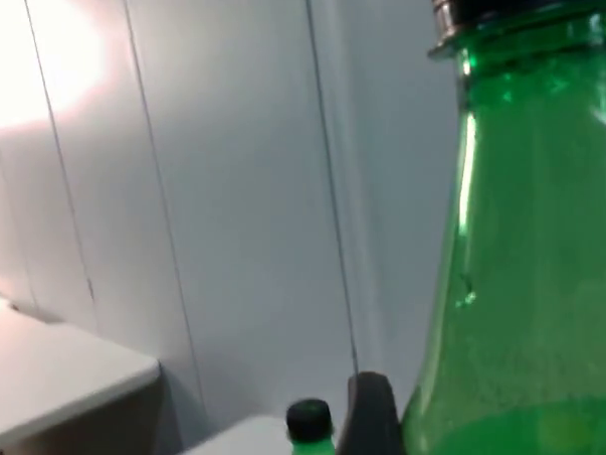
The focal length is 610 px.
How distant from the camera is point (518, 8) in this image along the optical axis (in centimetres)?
7.7

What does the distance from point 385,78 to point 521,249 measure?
573 millimetres

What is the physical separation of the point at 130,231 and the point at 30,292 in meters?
0.72

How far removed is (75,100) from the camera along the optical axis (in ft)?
3.95

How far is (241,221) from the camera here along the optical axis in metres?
0.88

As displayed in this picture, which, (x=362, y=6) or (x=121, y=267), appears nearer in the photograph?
(x=362, y=6)

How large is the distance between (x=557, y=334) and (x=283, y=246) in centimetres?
73.9

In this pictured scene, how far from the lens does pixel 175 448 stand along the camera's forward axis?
1.21 m

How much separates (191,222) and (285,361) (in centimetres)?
27.8

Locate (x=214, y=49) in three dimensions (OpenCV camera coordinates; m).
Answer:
(-0.118, -0.236, 0.828)

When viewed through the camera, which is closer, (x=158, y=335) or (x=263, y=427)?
(x=263, y=427)

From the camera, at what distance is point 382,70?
63.0 cm

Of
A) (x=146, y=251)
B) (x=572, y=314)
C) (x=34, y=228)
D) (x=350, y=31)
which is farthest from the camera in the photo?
(x=34, y=228)

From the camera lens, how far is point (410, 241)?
64.6 cm

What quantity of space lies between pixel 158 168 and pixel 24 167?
2.167ft

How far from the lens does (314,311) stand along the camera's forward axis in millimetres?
794

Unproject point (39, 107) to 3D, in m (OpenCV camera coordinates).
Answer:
(-0.572, -0.261, 1.352)

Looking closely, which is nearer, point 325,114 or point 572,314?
point 572,314

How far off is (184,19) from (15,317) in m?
1.20

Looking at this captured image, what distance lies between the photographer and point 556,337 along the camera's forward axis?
7.7 cm

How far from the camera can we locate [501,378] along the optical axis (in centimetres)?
8.2

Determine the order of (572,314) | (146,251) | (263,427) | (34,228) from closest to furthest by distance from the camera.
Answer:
(572,314), (263,427), (146,251), (34,228)

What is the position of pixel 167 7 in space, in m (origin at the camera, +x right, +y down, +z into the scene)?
(-0.192, -0.311, 0.886)
